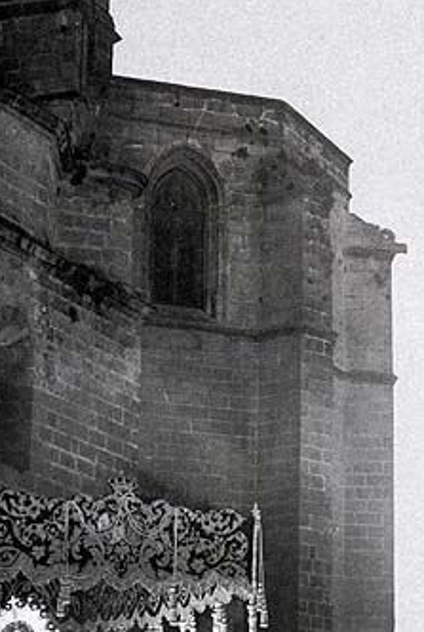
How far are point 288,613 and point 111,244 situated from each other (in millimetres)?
5087

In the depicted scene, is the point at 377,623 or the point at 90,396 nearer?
the point at 90,396

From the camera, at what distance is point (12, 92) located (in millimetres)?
23078

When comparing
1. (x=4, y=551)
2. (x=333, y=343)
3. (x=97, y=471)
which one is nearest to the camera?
(x=4, y=551)

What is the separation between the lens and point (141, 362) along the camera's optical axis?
27.0 meters

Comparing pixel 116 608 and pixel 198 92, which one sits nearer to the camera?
pixel 116 608

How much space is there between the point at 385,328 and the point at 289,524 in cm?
432

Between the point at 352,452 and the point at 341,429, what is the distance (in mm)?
359

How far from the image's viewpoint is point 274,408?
27.2 metres

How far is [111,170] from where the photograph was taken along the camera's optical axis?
25257 millimetres

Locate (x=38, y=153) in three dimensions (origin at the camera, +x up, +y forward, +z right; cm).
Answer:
(186, 2373, -198)

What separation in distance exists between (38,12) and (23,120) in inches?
202

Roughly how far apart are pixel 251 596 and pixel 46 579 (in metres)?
1.41

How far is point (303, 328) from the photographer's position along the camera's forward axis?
27149 millimetres

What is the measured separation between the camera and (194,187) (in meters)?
28.3

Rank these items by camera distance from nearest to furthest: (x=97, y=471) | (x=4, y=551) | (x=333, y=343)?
(x=4, y=551) → (x=97, y=471) → (x=333, y=343)

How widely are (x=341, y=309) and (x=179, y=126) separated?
3638mm

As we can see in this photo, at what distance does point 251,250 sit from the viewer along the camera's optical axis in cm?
2792

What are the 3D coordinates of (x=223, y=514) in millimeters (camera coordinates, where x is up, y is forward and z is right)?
(-1388, 14561, 79)

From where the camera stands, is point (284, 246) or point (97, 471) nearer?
point (97, 471)

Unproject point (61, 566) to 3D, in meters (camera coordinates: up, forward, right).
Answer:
(-1.71, 14.24, -1.03)

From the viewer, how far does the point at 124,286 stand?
2417 cm

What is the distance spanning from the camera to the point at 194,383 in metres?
27.2
